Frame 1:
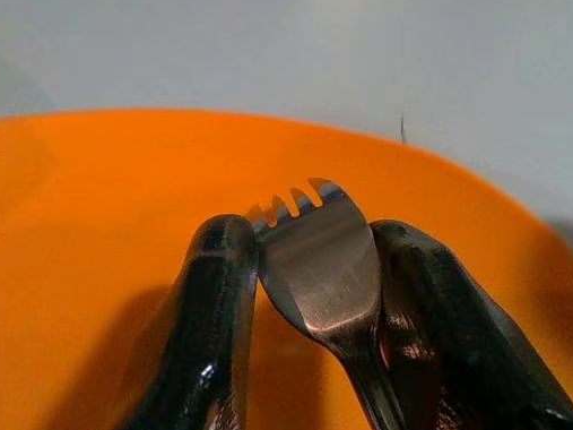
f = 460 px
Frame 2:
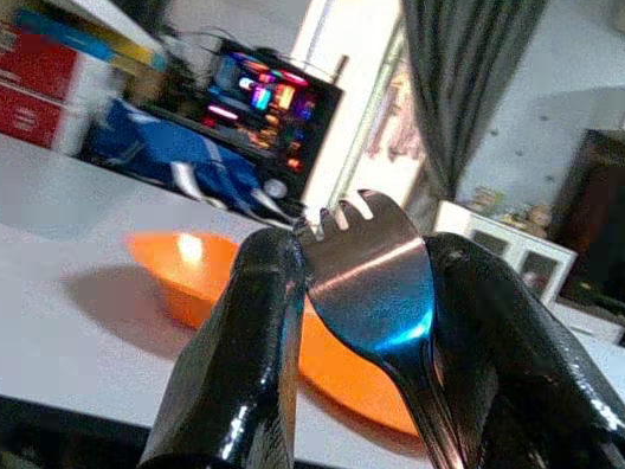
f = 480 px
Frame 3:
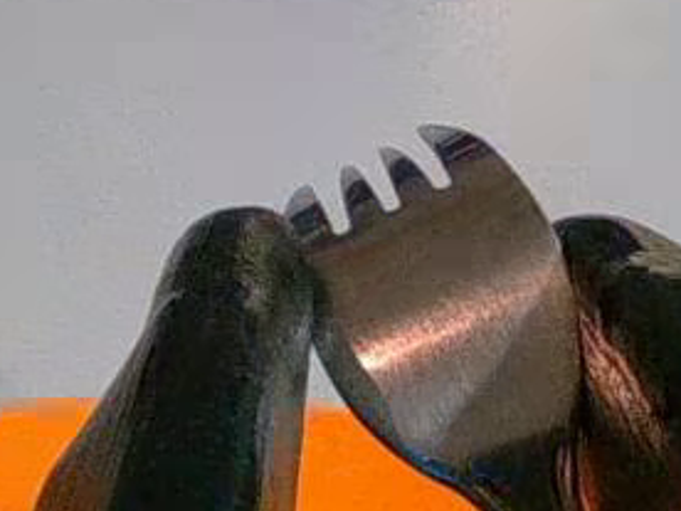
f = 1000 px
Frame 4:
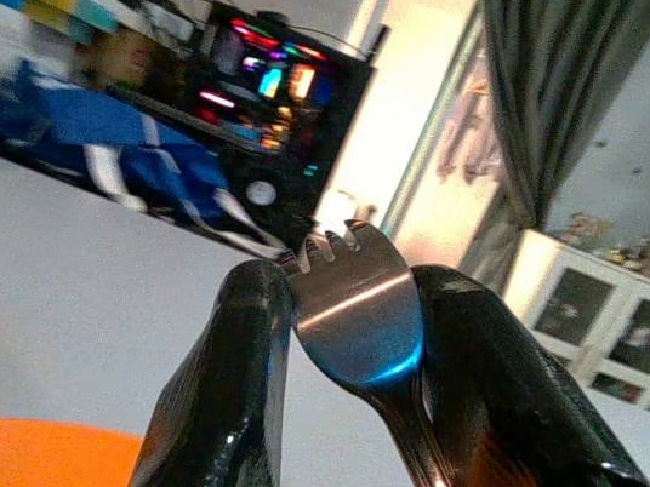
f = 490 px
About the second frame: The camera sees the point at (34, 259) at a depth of 46.2 cm.
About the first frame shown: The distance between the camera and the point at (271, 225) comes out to 10.7 cm.
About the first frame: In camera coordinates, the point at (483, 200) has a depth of 14.3 cm.
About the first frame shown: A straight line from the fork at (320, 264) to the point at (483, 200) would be 7.2 cm long.
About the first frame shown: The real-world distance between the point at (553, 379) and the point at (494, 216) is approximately 8.4 cm.
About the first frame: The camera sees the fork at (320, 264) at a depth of 9.9 cm.
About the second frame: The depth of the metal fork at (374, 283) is 9.3 cm.
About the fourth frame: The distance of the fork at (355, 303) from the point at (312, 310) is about 0.9 cm.
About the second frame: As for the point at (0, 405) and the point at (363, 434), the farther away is the point at (363, 434).
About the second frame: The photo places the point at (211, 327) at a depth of 6.9 cm.
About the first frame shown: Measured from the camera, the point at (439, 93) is 18.9 cm away.
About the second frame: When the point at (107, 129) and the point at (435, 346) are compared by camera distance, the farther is the point at (107, 129).
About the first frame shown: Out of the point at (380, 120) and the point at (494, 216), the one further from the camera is the point at (380, 120).
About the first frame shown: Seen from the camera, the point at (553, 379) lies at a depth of 6.3 cm.
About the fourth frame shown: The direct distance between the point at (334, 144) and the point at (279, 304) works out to 108.1 cm.
